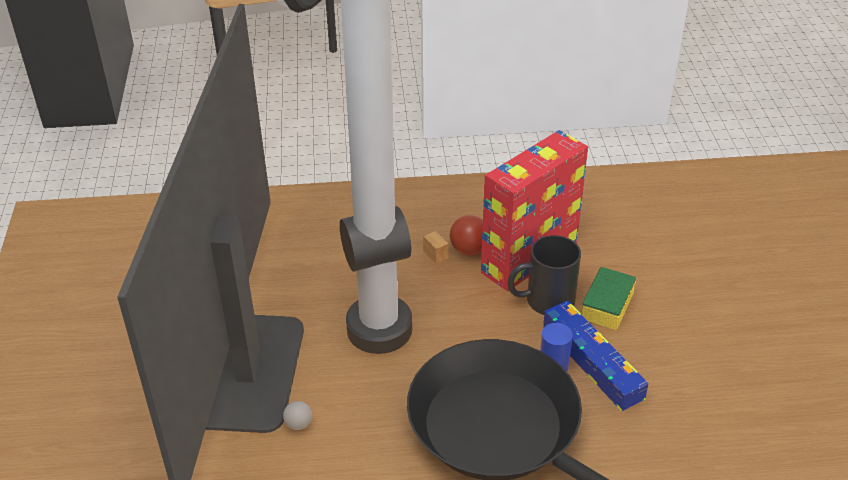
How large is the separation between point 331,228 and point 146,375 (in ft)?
2.32

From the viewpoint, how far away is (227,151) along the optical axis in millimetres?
1422

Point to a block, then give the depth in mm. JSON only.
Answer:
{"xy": [436, 247], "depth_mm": 1704}

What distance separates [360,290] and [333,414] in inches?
7.14

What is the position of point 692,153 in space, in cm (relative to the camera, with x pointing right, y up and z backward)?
(81.0, 26.1, -318.8)

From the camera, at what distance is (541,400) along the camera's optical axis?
1.51 meters

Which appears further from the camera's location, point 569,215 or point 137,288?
point 569,215

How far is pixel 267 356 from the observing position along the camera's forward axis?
61.58 inches

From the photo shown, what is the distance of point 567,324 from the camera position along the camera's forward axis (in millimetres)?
1571

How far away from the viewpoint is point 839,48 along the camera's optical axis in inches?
142.79

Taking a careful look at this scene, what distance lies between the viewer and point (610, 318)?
5.250ft

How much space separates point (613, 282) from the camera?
163.8 centimetres

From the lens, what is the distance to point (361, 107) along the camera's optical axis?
1.30 metres

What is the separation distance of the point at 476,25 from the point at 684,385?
1699mm

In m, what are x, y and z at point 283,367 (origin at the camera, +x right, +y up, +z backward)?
(-0.206, -0.187, -1.548)

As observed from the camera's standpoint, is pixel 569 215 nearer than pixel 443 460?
No

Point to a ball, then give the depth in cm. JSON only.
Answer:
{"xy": [467, 234], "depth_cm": 169.6}

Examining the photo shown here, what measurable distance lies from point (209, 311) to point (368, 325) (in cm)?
28.4
